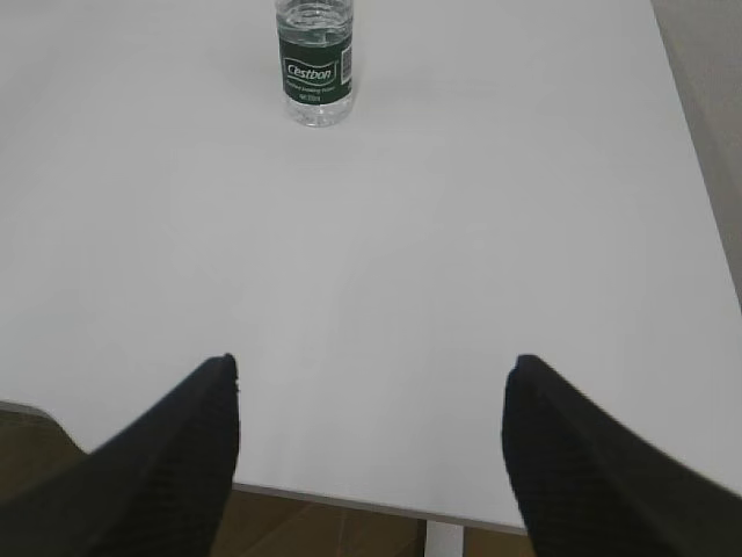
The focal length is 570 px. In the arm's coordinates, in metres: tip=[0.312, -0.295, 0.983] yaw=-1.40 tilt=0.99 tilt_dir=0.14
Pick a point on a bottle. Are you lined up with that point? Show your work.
Bottle: at (315, 63)
Spot straight below the gripper: (345, 524)
Gap right in the image ≈ -0.025 m
Gap up in the image ≈ 0.322 m
Image right, in the arm's axes = (cos(yaw), sin(yaw)) = (cos(-1.40), sin(-1.40)) = (0.170, -0.985)
Image up, in the arm's axes = (-sin(yaw), cos(yaw)) = (0.985, 0.170)
Move = gap right × image right + gap up × image up = -0.025 × (0.170, -0.985) + 0.322 × (0.985, 0.170) = (0.313, 0.079) m
Goal = tip + move = (0.312, -0.295) + (0.313, 0.079) = (0.625, -0.216) m
Distance to move = √(0.313² + 0.079²) = 0.323 m
Lined up (within 0.02 m)? 0.323 ≥ 0.02, so no
